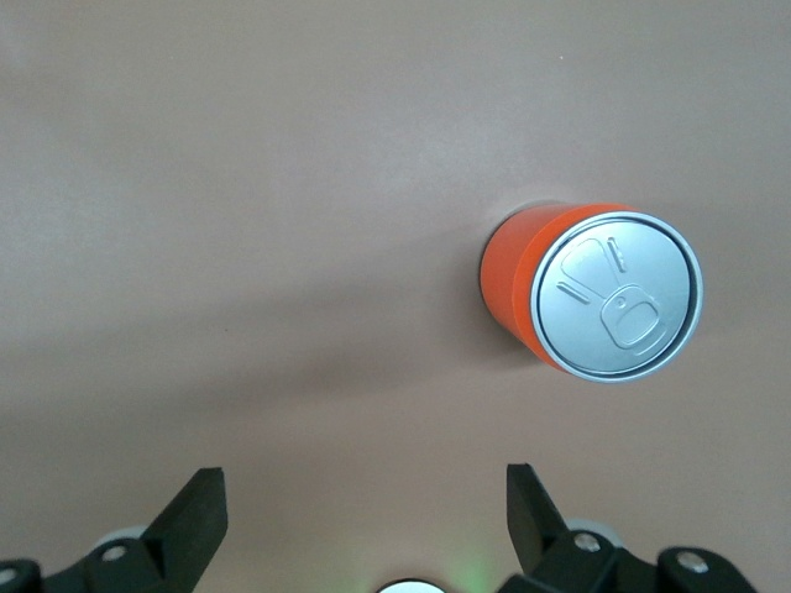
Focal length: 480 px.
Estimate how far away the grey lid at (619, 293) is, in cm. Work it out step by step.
Real size ≈ 16.5 cm
Edge pixels: (554, 359), (679, 234)
Size in the image = √((679 - 554)² + (359 - 234)²) = 177 px
Distance from the camera = focal length × real size / size in the image = 480 × 16.5 / 177 = 44.7 cm
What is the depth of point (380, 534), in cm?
69.5
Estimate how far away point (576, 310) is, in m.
0.45
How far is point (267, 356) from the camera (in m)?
0.65
